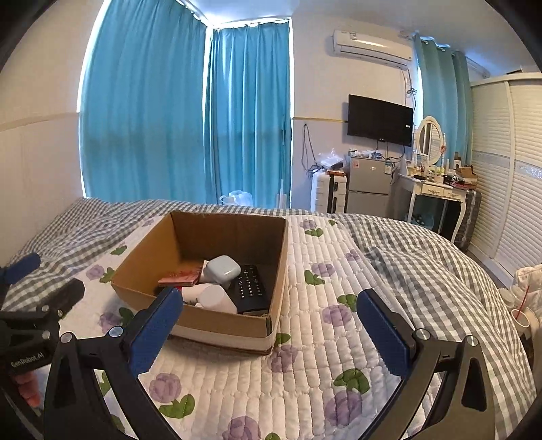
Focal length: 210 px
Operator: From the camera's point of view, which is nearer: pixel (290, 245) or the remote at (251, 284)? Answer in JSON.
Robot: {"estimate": "remote at (251, 284)"}
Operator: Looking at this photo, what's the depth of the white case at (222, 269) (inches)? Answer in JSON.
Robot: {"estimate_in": 12.5}
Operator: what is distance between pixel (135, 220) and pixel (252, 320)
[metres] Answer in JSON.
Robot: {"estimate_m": 0.485}
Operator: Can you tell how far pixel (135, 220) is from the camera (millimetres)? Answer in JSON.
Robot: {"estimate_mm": 496}
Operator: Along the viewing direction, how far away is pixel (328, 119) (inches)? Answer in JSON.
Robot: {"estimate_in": 73.2}
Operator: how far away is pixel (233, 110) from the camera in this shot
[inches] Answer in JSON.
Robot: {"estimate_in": 79.9}
